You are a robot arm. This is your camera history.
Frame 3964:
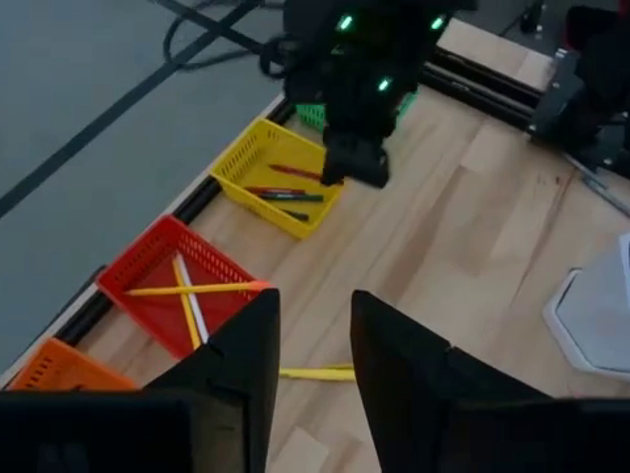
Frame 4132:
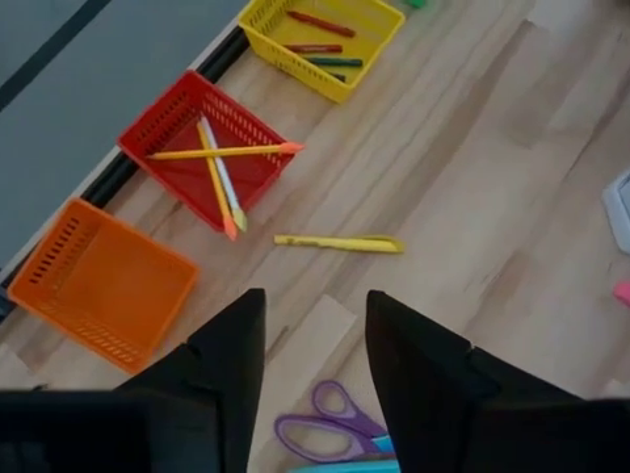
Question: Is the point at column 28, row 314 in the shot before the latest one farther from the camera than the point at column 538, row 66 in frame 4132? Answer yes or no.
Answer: Yes

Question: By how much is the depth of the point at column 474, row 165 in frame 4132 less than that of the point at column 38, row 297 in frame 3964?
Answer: 81.6 cm

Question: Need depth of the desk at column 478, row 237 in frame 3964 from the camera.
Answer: 57.0 cm

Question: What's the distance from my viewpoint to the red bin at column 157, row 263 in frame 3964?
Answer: 50.1 cm

